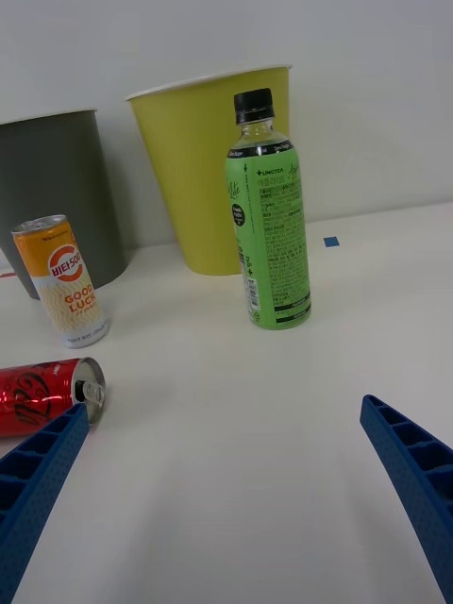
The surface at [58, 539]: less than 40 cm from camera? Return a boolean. true
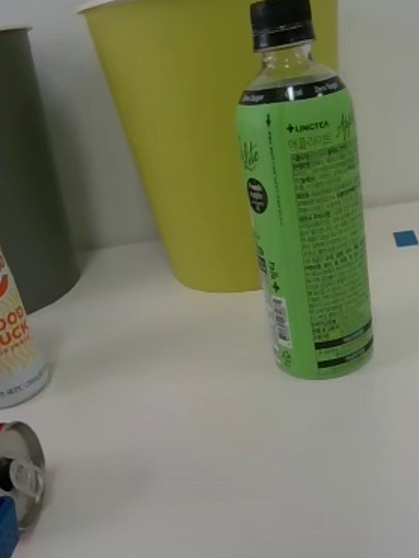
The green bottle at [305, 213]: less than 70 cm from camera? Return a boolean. true
